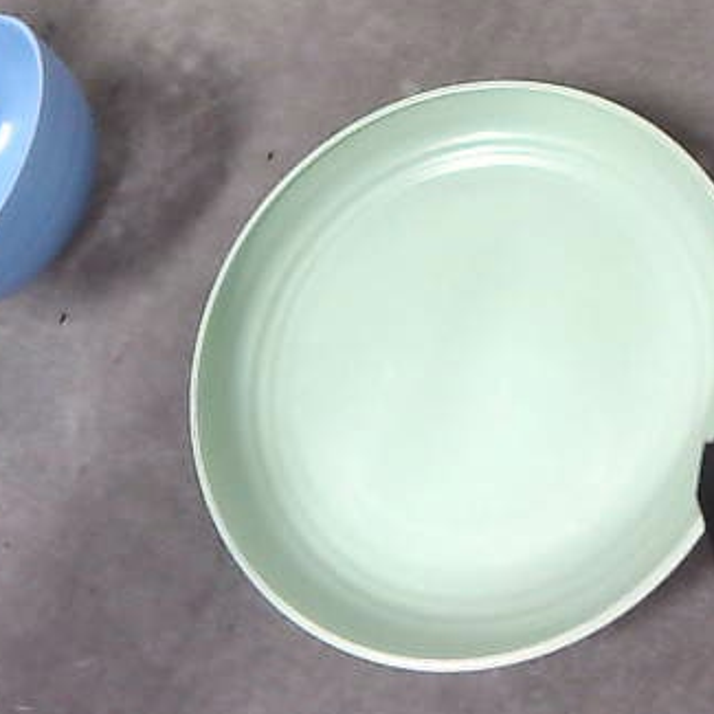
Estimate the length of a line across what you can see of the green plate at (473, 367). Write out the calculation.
True span ≈ 19.7 cm
Opposite edges: (338, 647), (610, 102)
Span in the image = √((610 − 338)² + (647 − 102)²) = 609 px
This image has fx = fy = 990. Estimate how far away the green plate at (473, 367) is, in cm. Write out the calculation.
Depth = focal length × true span ÷ span in the image = 990 × 19.7 ÷ 609 = 32.0 cm
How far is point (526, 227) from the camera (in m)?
0.359
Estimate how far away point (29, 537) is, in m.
0.412
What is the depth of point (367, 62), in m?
0.430
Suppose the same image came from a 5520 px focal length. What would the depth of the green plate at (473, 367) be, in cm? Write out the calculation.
Depth = focal length × true span ÷ span in the image = 5520 × 19.7 ÷ 609 = 178.6 cm
